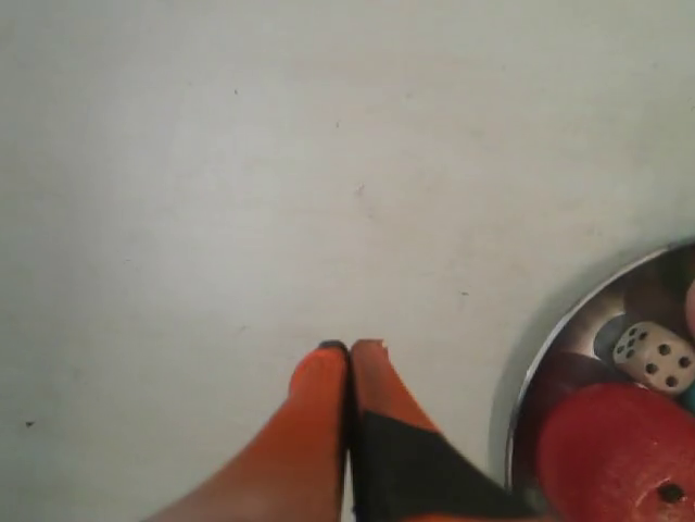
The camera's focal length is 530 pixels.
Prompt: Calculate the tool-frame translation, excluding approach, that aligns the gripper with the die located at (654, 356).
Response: 154 mm right, then 80 mm down

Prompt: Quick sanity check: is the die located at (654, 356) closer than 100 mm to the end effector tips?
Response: No

